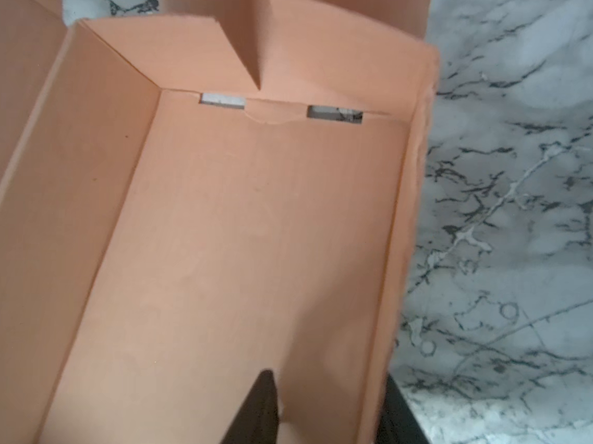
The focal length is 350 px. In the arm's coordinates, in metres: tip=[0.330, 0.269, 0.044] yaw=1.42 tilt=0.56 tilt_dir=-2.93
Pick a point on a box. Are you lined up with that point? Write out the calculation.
Box: pixel (105, 243)
Spot straight below the gripper: (333, 386)
Error right in the picture ≈ -0.085 m
Error up in the picture ≈ 0.036 m
Picture right, in the arm's axes = (cos(yaw), sin(yaw)) = (cos(1.42), sin(1.42)) = (0.150, 0.989)
Picture up, in the arm's axes = (-sin(yaw), cos(yaw)) = (-0.989, 0.150)
Move = error right · picture right + error up · picture up = -0.085 · (0.150, 0.989) + 0.036 · (-0.989, 0.150) = (-0.048, -0.079) m
Target = tip + move = (0.330, 0.269) + (-0.048, -0.079) = (0.282, 0.190) m
Length of the move = √((-0.048)² + (-0.079)²) = 0.092 m
Lined up (within 0.02 m)? 0.092 ≥ 0.02, so no
